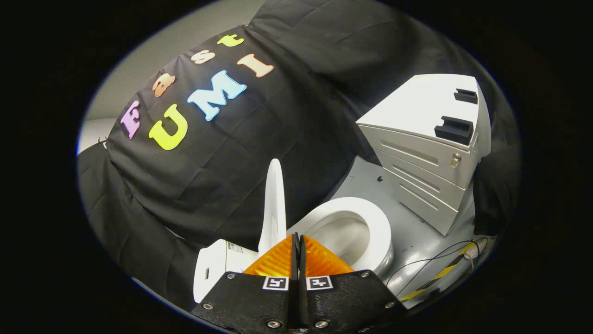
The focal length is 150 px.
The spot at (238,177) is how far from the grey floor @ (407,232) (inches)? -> Approx. 41.3 inches.
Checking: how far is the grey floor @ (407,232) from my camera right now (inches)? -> Approx. 21.5 inches.
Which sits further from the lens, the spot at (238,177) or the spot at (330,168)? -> The spot at (330,168).
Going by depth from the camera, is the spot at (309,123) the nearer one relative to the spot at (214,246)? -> No.
